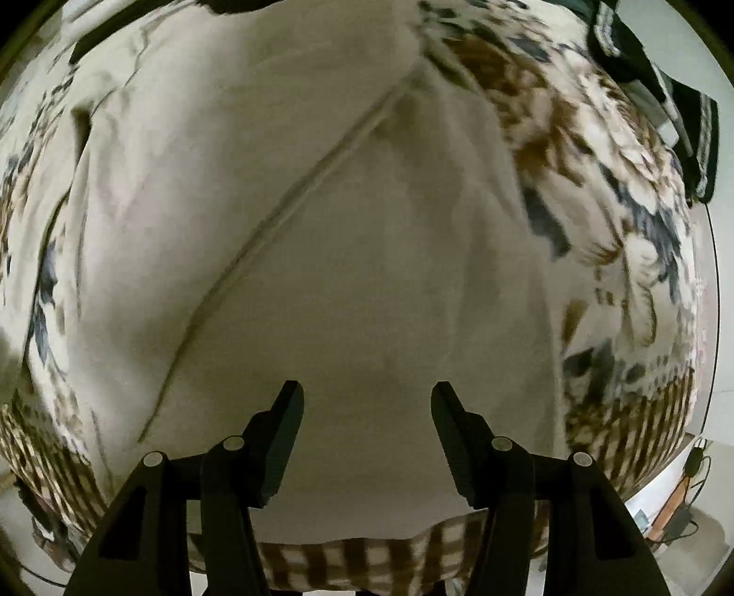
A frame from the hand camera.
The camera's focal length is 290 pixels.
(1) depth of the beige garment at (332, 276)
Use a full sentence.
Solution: Along the camera's viewing axis, the beige garment at (332, 276) is 14.4 cm out.
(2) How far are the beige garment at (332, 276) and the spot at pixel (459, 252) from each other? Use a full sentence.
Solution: The vector from the beige garment at (332, 276) to the spot at pixel (459, 252) has a length of 7.0 cm.
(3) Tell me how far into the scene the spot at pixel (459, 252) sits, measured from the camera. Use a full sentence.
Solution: The depth of the spot at pixel (459, 252) is 15.3 cm.
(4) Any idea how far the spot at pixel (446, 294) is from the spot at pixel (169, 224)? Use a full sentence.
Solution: The distance of the spot at pixel (446, 294) from the spot at pixel (169, 224) is about 15.9 cm.
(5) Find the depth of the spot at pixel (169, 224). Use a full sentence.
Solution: Relative to the camera, the spot at pixel (169, 224) sits at a depth of 13.2 cm.
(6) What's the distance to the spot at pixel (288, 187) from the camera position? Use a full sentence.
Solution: The scene depth at the spot at pixel (288, 187) is 14.2 cm.
